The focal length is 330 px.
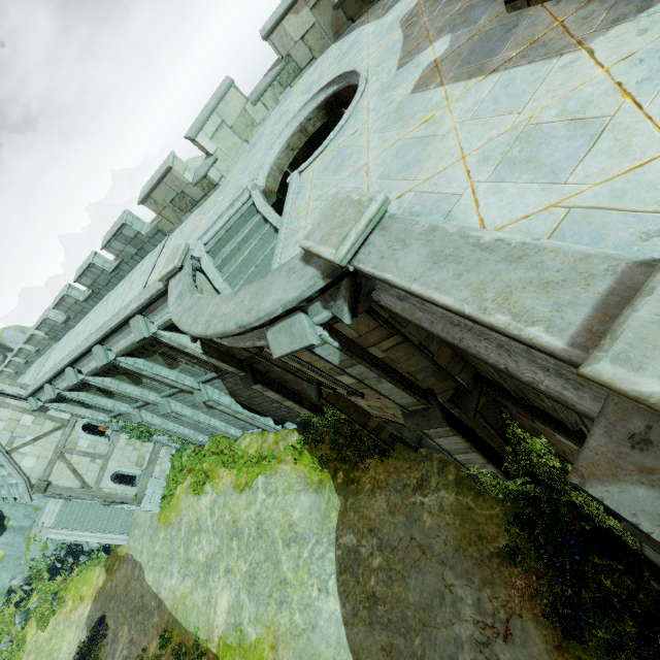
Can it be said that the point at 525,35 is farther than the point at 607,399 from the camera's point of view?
Yes

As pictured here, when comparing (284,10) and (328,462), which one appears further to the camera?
(328,462)

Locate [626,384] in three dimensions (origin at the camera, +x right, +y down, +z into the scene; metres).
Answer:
(1.35, 0.25, 1.50)

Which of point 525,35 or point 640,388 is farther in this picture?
point 525,35

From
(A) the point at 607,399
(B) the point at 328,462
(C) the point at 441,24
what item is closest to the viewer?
(A) the point at 607,399

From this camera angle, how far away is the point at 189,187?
35.8ft

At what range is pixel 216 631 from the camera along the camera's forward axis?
15.2 metres

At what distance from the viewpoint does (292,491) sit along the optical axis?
16.2 meters

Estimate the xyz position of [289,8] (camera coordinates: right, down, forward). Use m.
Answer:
(-1.12, -8.82, 9.06)

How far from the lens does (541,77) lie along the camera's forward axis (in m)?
3.32

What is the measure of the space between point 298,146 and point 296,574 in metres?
15.8

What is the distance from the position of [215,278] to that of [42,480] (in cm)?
1983

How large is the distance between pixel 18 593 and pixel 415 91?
1884 inches

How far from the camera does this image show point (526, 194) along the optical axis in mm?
2803

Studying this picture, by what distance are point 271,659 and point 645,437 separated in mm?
16685

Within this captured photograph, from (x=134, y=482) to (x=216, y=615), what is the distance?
1213cm

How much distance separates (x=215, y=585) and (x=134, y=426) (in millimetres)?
11357

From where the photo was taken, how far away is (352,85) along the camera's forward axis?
762cm

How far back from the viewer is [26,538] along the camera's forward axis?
99.5 feet

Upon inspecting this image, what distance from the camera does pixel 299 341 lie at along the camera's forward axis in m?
4.84

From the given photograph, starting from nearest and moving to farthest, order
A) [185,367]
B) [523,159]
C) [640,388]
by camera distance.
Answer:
[640,388] < [523,159] < [185,367]

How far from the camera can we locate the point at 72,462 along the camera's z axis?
20.5 meters

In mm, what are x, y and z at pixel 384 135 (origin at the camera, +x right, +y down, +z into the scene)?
(815, -2925, 4965)
